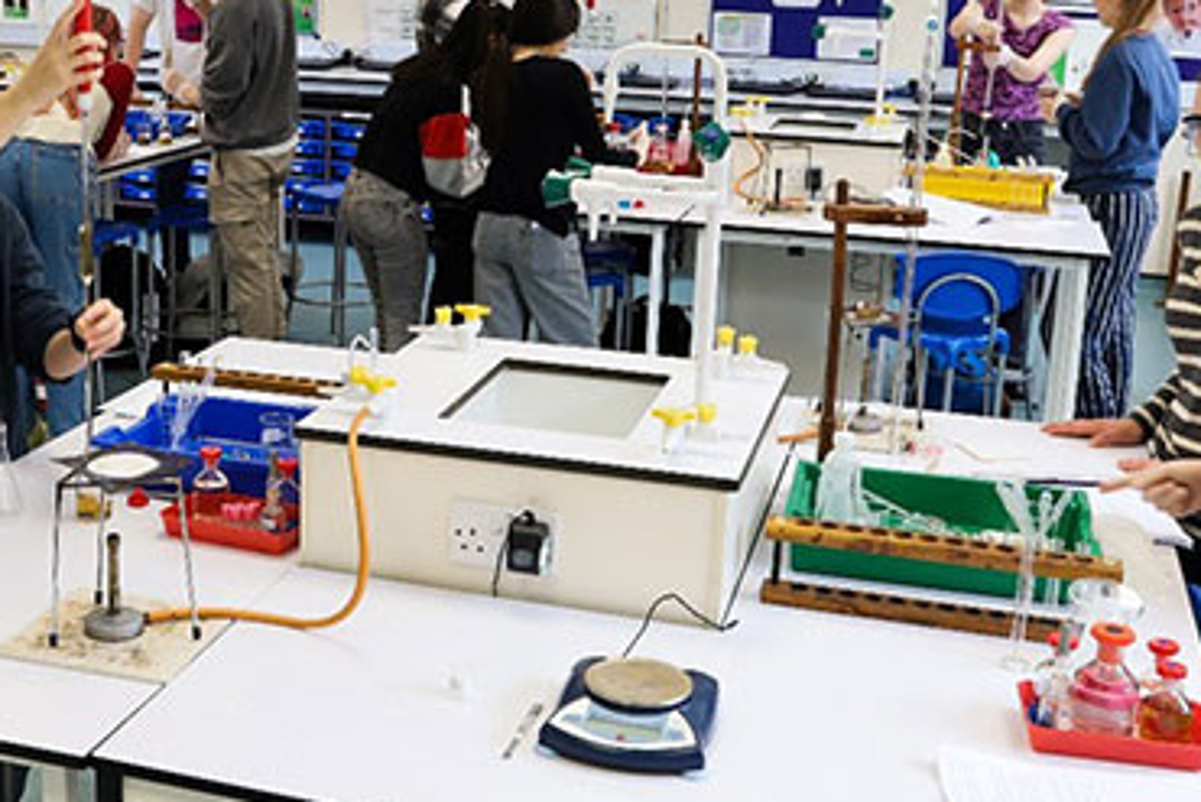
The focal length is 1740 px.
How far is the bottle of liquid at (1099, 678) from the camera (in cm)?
181.3
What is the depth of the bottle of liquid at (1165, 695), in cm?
180.2
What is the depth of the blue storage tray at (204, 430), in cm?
265.0
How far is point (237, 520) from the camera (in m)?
2.35
